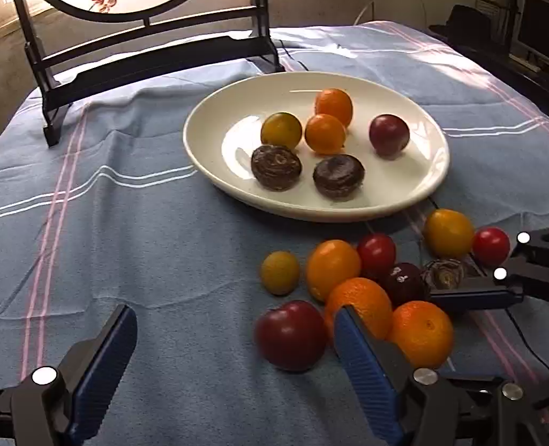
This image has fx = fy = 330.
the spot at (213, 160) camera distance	290 millimeters
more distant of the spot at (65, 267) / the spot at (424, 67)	The spot at (424, 67)
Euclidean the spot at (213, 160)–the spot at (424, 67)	455 millimeters
